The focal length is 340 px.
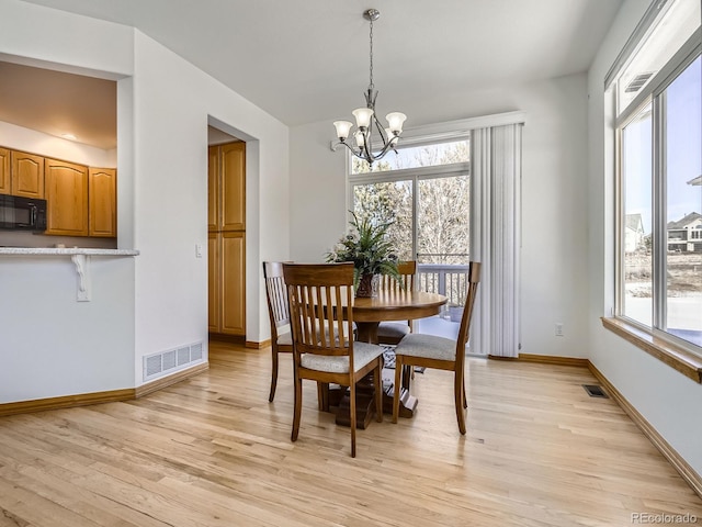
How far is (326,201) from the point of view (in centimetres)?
429

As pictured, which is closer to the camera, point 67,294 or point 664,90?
point 664,90

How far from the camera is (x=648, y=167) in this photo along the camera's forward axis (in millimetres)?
2162

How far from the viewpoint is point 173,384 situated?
2818 mm

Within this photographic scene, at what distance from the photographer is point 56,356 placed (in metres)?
2.35

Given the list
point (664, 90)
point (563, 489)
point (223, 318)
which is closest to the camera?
point (563, 489)

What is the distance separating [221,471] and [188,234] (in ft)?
6.80

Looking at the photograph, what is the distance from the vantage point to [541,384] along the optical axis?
2766mm

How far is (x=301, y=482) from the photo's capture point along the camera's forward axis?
1.56 meters

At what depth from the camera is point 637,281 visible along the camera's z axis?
2354mm

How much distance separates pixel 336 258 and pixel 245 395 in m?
1.27

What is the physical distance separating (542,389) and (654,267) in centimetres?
122

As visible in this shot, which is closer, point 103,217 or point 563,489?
point 563,489

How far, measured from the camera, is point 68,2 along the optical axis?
2.28m

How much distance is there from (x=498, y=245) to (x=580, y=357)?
131 centimetres

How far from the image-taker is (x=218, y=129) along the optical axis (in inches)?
143

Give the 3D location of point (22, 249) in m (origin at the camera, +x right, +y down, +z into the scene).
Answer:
(-2.09, -0.09, 2.14)

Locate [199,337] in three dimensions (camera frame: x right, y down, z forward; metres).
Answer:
(-1.42, 0.69, 3.15)

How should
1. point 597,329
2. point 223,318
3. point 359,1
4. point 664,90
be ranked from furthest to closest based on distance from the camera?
point 223,318, point 597,329, point 359,1, point 664,90

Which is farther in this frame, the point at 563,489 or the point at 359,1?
the point at 359,1

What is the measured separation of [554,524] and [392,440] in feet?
2.72

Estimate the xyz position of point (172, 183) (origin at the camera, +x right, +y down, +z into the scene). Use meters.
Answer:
(-1.53, -0.68, 2.89)

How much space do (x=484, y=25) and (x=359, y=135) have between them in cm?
122
